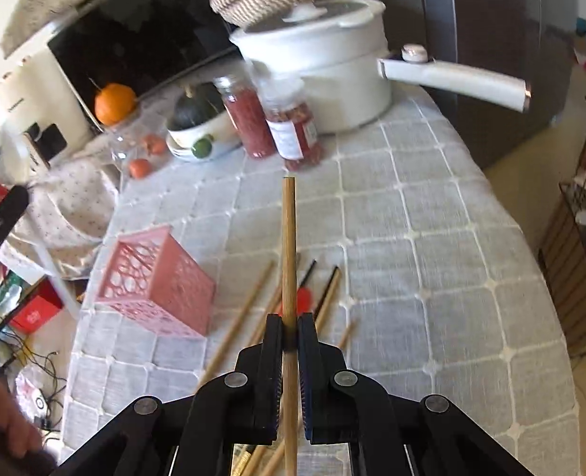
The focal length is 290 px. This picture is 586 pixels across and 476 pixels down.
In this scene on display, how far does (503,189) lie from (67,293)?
1296 millimetres

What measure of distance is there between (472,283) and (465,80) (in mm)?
248

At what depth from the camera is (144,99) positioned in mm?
510

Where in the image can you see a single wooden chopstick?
(288, 256)

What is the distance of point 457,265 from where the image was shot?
25.7 cm

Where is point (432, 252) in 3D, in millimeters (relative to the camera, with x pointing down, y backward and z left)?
(14, -273, -141)

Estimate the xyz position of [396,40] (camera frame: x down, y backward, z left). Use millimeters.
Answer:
(-413, -481, -215)

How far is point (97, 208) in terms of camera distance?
1.983 feet

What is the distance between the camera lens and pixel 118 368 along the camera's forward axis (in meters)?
0.286

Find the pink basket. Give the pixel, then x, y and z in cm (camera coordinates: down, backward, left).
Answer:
(156, 289), at (4.2, -22.3, 11.3)

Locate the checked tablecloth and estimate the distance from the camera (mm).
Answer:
(433,246), 277 mm

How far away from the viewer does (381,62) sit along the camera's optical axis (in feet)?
1.114

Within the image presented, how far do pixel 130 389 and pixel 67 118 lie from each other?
612 mm

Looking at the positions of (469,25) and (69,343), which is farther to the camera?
(69,343)

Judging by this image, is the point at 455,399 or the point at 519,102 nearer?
the point at 455,399

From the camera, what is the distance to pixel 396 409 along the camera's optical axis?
2.53 inches

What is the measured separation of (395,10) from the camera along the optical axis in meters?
0.422

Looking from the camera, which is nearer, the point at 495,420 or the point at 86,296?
the point at 495,420

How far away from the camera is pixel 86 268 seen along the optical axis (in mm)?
643

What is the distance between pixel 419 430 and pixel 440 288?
0.722 feet

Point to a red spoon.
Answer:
(302, 296)
